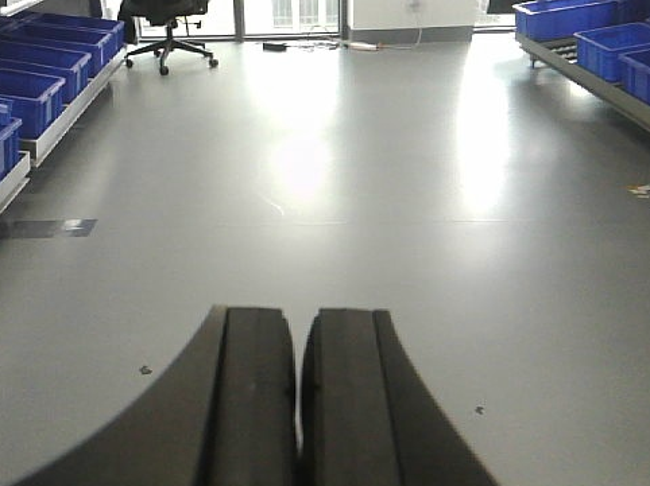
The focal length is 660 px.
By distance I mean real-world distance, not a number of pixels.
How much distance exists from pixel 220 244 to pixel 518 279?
0.884 meters

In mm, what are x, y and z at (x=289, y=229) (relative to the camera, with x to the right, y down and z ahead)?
(-117, -44, 2178)

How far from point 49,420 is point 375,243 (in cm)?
108.0

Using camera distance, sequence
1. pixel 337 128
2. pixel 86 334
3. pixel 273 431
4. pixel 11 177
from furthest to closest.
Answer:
pixel 337 128, pixel 11 177, pixel 86 334, pixel 273 431

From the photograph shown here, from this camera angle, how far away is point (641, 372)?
154.9 cm

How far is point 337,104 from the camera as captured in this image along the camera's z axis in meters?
3.438

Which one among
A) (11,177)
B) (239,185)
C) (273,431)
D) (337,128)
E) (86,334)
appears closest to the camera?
(273,431)

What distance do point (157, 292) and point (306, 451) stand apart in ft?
5.950

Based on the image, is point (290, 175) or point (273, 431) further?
point (290, 175)

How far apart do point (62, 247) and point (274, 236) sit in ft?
2.213

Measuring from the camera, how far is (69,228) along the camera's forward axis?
2196mm

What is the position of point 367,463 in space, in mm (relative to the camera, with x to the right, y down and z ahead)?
(5, 26, 80)

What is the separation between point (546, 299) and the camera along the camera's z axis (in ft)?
5.945

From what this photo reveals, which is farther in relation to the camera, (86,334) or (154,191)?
(154,191)

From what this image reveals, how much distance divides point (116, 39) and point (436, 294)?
251.3 centimetres

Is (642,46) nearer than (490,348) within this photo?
No

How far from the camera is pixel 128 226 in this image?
2.202m

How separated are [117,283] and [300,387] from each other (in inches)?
73.61

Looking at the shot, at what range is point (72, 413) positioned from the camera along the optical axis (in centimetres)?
141.4

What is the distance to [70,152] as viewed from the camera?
9.341ft

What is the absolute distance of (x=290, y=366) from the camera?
10.4cm

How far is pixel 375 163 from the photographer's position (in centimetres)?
269.8

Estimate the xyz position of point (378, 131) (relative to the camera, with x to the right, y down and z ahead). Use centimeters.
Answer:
(24.3, -51.2, 304.6)
